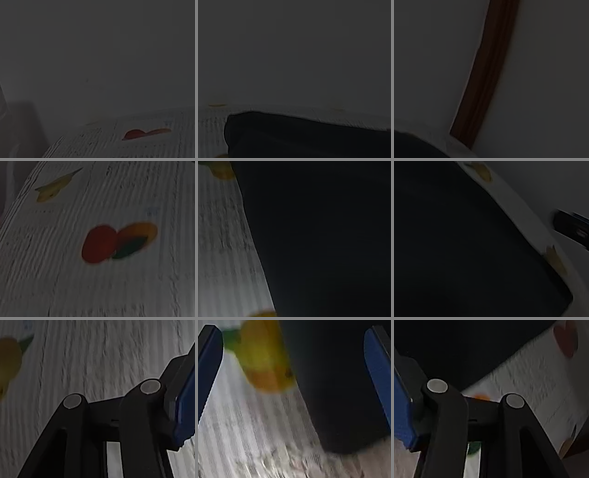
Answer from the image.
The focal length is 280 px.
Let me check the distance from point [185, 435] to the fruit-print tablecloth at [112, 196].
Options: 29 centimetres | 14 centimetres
29 centimetres
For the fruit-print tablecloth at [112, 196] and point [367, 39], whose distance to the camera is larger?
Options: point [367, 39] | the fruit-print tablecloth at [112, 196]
point [367, 39]
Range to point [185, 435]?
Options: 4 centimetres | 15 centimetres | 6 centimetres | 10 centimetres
6 centimetres
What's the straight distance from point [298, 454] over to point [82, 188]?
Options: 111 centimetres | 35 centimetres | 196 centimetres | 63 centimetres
35 centimetres
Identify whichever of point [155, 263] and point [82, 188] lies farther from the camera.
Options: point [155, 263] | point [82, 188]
point [82, 188]
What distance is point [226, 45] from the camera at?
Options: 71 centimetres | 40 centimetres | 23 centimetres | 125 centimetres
40 centimetres
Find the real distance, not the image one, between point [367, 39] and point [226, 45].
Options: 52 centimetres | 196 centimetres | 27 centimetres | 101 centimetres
27 centimetres
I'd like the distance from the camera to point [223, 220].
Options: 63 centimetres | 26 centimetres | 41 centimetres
26 centimetres
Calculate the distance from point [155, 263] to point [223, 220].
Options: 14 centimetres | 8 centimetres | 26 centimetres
8 centimetres
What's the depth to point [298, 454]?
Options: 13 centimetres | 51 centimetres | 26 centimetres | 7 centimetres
13 centimetres
